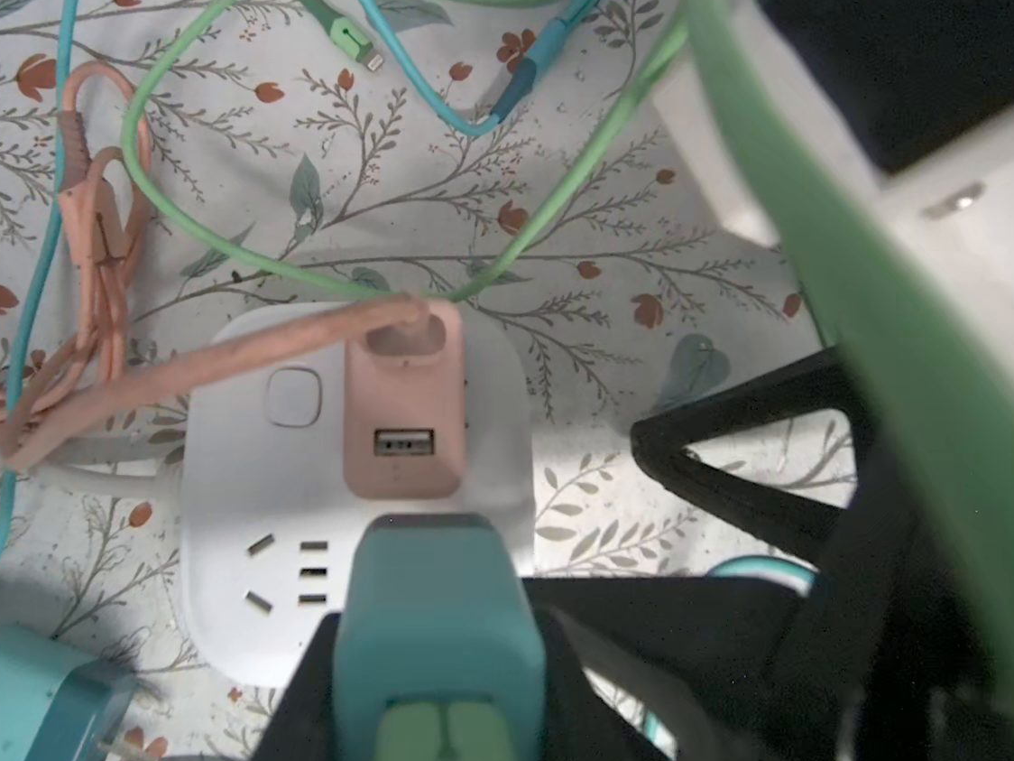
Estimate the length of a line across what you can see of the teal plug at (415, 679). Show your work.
Real size ≈ 2.6 cm
Edges: (334, 679), (545, 679)
Size in the image = 545 - 334 = 211 px
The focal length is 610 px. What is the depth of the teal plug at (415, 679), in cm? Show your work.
Depth = focal length × real size / size in the image = 610 × 2.6 / 211 = 7.5 cm
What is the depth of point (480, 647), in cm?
7.4
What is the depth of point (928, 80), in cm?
7.4
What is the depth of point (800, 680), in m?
0.074
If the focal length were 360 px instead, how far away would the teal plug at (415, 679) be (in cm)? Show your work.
Depth = focal length × real size / size in the image = 360 × 2.6 / 211 = 4.4 cm
